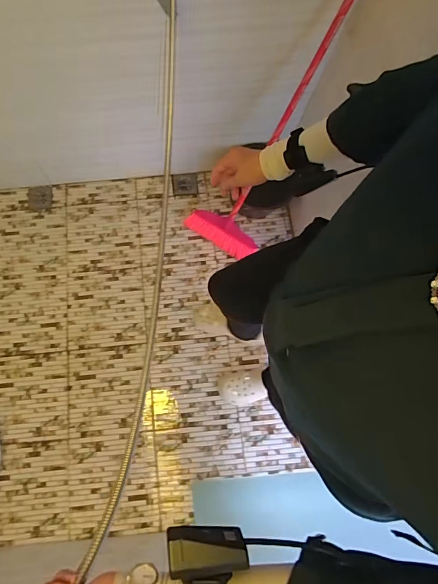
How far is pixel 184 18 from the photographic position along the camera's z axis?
82.3cm

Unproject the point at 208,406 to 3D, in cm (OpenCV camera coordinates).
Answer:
(-5.3, 37.9, 135.0)

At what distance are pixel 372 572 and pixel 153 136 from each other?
1249 millimetres

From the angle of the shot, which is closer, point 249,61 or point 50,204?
point 249,61

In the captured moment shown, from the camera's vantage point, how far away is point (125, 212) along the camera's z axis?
4.813ft

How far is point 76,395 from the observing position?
1303 mm

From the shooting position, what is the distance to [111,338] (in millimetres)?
1357

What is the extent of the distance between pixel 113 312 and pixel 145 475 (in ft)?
1.811

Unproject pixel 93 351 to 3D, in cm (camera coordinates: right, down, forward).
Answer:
(-46.8, 20.4, 134.1)

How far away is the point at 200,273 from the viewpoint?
1.455m

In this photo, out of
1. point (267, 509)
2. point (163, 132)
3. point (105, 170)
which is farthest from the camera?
point (105, 170)

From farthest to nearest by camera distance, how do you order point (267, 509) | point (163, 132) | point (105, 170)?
point (105, 170) → point (163, 132) → point (267, 509)

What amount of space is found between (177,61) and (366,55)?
468mm

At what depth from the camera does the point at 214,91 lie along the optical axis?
3.614 feet

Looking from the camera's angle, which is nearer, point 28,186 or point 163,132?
point 163,132

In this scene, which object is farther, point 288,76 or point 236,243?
point 236,243

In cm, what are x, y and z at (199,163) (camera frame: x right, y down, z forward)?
(-8.9, -53.0, 146.7)

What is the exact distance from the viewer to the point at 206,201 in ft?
4.959

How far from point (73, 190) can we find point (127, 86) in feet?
1.924

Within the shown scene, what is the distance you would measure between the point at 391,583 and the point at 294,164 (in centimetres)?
50.6

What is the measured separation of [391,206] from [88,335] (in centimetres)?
122.6

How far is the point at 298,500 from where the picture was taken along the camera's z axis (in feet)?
3.439

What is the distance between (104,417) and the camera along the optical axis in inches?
51.38
